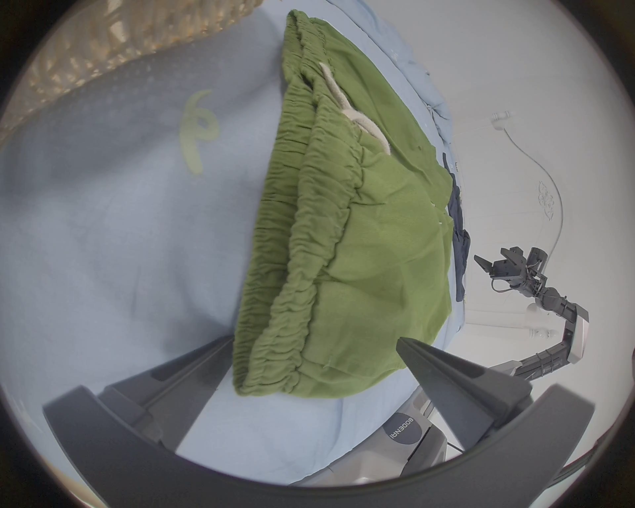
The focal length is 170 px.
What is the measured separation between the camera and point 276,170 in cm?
9.4

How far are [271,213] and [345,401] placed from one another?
177 mm

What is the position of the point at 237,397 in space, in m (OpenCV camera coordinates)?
(-0.045, 0.081, 0.073)

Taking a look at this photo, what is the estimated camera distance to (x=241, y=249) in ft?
0.28

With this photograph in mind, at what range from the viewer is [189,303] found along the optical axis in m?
0.07

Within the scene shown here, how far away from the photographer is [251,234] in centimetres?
8.8

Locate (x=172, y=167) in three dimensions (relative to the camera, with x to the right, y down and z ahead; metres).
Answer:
(-0.069, -0.042, 0.061)

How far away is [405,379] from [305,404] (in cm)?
22.7

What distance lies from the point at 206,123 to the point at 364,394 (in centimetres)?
26.6

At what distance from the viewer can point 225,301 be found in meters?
0.08

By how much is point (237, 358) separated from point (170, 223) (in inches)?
2.86

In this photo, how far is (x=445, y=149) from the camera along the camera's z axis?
0.71 metres

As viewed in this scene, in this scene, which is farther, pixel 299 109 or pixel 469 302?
pixel 469 302

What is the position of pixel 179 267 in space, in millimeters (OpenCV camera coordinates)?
(-62, 6, 65)

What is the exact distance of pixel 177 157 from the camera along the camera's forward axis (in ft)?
0.20

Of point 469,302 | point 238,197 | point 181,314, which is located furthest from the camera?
point 469,302

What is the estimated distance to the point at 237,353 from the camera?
0.07 metres

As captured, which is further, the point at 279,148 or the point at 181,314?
the point at 279,148

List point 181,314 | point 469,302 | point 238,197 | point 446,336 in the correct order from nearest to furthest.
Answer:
point 181,314, point 238,197, point 446,336, point 469,302

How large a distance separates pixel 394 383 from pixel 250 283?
0.26m

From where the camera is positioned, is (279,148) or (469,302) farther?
(469,302)

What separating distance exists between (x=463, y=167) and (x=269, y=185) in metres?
1.38

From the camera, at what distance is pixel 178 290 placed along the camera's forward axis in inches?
2.50
